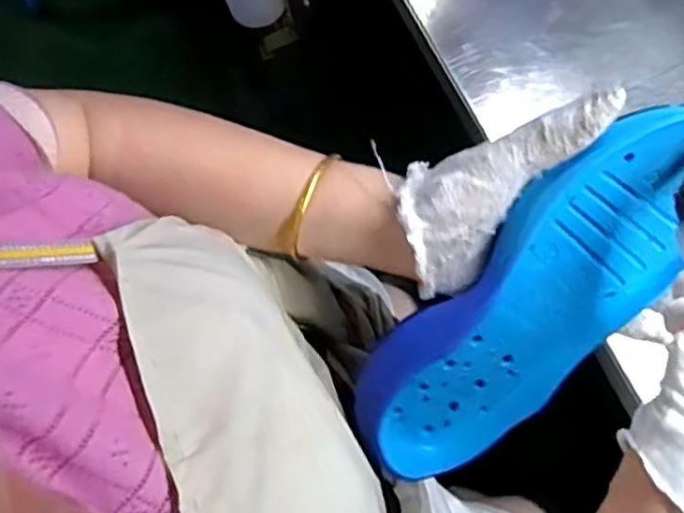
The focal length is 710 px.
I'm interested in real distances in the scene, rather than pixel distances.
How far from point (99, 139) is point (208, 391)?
0.535 feet

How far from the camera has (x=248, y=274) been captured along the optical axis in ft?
1.091

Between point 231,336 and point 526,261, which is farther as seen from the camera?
point 526,261

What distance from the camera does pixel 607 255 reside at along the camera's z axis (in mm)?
362

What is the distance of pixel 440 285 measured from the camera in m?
0.372

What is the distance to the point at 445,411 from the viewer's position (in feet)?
1.333

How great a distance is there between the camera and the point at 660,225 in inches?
13.86

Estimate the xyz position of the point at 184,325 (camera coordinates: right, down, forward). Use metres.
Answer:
(-0.060, 0.025, 0.284)

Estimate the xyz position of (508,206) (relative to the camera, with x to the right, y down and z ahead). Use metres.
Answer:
(0.082, -0.025, 0.345)

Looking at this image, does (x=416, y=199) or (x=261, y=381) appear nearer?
(x=261, y=381)

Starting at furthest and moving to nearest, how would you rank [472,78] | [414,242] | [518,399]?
[472,78] → [518,399] → [414,242]

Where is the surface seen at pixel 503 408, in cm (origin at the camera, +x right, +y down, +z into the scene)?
(8.8, 8.1, 39.8)

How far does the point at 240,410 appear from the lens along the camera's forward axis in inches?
11.02

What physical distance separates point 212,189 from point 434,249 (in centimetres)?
12.1

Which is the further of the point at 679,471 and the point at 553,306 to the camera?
the point at 553,306

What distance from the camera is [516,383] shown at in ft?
1.293

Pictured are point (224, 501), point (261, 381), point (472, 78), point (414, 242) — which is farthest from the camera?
point (472, 78)

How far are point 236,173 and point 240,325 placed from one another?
11.0cm

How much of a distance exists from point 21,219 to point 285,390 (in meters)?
0.123

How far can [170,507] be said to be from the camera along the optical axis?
0.833 ft

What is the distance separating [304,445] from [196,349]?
2.38 inches

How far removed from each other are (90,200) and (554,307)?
23.3cm

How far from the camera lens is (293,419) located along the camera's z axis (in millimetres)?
303
